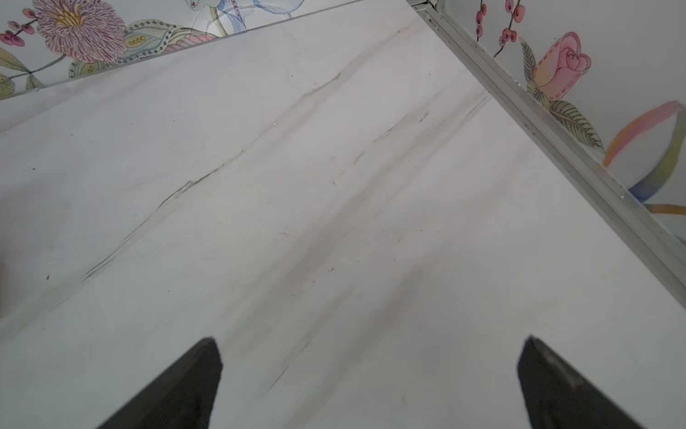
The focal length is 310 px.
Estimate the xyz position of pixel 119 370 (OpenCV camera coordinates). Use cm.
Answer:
(-13.4, 8.7, 20.9)

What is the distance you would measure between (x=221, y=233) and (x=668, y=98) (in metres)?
0.349

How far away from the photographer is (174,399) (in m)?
0.083

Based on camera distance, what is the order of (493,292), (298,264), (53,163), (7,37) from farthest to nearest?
(7,37) → (53,163) → (298,264) → (493,292)

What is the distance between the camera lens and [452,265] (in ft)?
0.672

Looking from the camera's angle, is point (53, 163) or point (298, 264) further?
point (53, 163)

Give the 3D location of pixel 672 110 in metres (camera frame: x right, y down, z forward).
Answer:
(0.246, -0.072, 0.203)

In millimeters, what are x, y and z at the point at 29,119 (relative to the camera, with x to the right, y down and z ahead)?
(-339, -98, 355)

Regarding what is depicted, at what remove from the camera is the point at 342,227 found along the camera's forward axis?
0.232 m

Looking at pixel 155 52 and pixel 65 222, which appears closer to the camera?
pixel 65 222

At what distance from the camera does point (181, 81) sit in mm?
353

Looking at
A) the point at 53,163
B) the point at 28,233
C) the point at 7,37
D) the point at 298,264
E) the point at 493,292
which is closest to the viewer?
the point at 493,292

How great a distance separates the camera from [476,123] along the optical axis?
26.0 cm

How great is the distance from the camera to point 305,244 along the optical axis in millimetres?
230

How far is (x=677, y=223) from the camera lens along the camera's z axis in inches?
8.92

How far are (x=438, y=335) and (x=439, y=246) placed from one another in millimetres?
54

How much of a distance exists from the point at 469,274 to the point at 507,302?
0.087ft

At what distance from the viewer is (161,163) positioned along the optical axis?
11.51 inches

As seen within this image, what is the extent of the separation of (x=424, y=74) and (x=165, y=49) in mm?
362

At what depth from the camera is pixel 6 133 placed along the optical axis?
34.8 centimetres

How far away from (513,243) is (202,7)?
461 mm

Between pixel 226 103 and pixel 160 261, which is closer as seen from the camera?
pixel 160 261

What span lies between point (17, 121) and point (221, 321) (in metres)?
0.348
